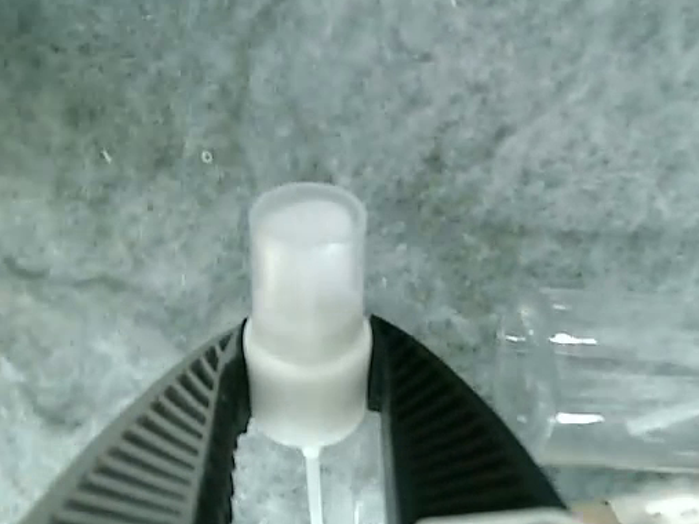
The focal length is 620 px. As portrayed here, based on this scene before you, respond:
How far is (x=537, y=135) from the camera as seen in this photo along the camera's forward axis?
146 millimetres

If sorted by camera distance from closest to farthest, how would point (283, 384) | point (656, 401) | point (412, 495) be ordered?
1. point (412, 495)
2. point (283, 384)
3. point (656, 401)

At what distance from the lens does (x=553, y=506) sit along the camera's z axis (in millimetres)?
85

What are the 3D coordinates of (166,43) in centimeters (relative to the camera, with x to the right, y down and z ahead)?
(-4.1, -4.9, 14.2)

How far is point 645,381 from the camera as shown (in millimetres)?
170

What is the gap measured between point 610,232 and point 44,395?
16.4 centimetres

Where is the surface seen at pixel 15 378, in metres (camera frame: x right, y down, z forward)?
(-0.098, 0.034, 0.180)

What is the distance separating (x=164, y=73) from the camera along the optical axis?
0.474 ft

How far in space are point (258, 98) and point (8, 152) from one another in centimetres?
6.4

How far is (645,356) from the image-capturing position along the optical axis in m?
0.167

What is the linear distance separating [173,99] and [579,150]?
3.77 inches

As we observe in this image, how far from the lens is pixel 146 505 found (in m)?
0.086

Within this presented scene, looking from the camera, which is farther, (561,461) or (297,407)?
(561,461)

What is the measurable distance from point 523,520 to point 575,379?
3.84 inches

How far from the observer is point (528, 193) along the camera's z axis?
153 millimetres

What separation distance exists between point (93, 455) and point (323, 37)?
97 millimetres

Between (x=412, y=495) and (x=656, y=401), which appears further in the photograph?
(x=656, y=401)

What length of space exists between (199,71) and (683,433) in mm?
161

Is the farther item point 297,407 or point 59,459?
point 59,459

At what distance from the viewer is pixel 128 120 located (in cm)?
14.9

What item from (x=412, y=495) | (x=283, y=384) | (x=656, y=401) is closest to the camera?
(x=412, y=495)

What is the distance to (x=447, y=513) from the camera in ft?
0.275

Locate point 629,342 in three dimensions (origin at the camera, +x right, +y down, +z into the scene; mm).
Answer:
(74, 21, 165)
